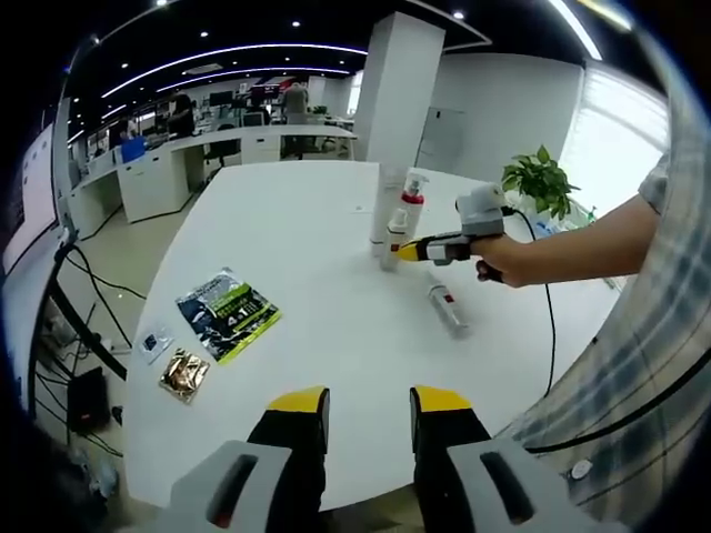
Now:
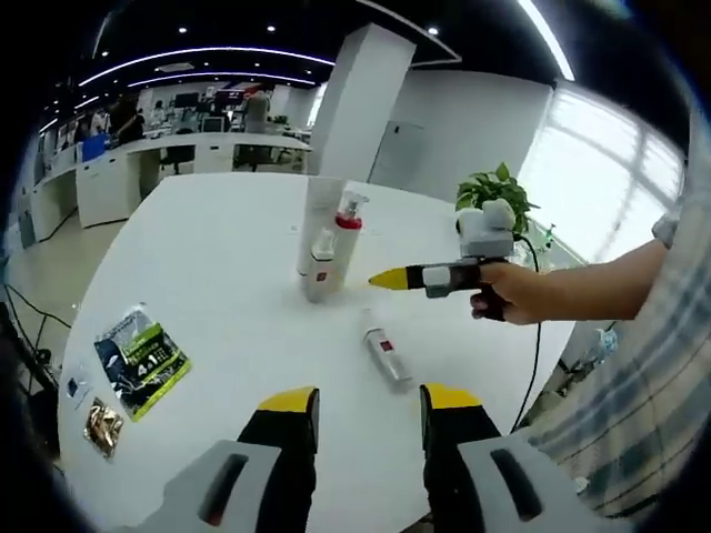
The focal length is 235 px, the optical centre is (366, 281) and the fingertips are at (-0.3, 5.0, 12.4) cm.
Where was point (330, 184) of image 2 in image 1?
[393, 168]
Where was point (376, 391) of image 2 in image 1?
[439, 338]
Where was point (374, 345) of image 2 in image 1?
[439, 299]
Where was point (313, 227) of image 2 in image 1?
[386, 204]
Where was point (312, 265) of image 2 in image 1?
[387, 238]
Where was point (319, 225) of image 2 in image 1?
[391, 202]
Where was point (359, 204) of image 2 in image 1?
[421, 184]
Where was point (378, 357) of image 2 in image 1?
[442, 308]
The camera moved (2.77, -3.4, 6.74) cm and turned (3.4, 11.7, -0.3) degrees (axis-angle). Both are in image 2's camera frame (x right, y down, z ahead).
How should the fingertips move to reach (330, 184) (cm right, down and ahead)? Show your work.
Match in image 1: (393, 168)
Lens distortion: too large to triangulate
Depth ≈ 29.5 cm
Right of the camera ≈ -4.8 cm
Down from the camera ≈ -13.0 cm
Offset = (right, down, depth) − fingertips = (-4.8, -13.0, 29.5) − (-0.3, 5.0, 12.4) = (-4.5, -18.0, 17.1) cm
Between the fingers? no
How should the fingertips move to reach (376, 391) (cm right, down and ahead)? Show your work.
Match in image 1: (439, 338)
Lens distortion: too large to triangulate
Depth ≈ 27.1 cm
Right of the camera ≈ 1.2 cm
Down from the camera ≈ 13.8 cm
Offset = (right, down, depth) − fingertips = (1.2, 13.8, 27.1) − (-0.3, 5.0, 12.4) = (1.5, 8.8, 14.7) cm
Between the fingers? no
